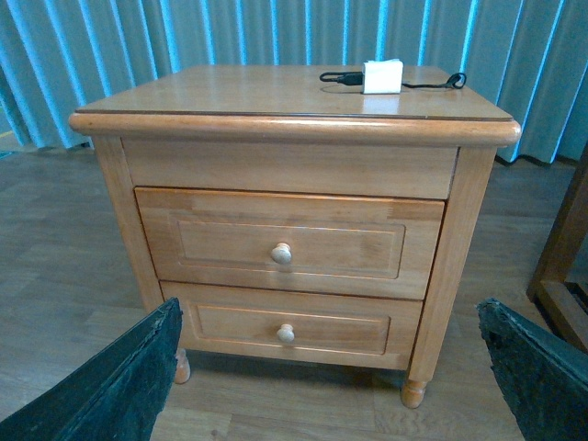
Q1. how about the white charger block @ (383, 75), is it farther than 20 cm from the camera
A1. yep

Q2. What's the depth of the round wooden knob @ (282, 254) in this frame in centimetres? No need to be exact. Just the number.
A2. 45

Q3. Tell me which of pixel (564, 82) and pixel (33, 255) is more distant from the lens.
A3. pixel (564, 82)

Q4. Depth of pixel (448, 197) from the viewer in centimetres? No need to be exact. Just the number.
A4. 40

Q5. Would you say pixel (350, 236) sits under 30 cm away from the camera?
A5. nope

